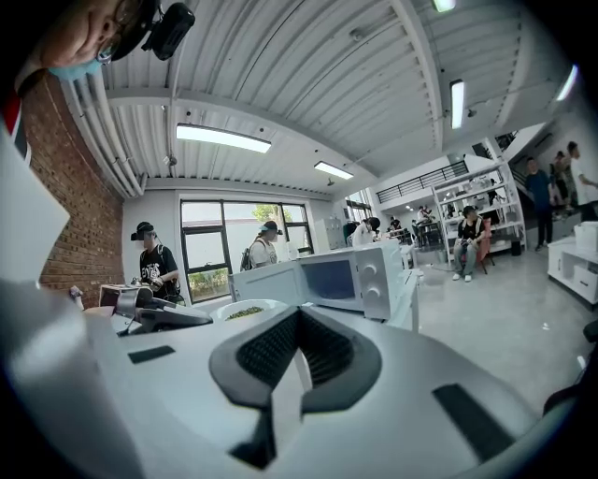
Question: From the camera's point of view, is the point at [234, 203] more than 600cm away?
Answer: No.

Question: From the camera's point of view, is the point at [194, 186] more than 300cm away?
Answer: No.

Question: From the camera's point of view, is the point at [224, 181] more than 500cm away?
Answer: No.

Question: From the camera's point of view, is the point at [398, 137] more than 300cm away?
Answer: No.

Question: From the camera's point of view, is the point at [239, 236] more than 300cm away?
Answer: No.

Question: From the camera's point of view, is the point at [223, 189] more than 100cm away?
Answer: Yes.

